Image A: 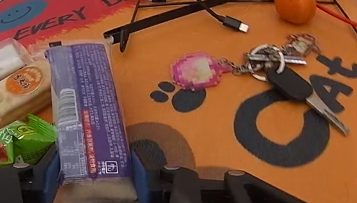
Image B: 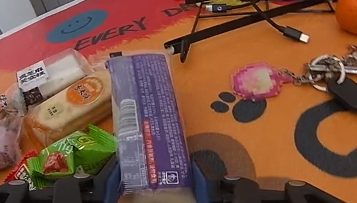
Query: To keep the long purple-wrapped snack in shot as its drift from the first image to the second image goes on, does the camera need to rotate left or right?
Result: right
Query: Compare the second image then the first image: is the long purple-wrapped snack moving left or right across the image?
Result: left
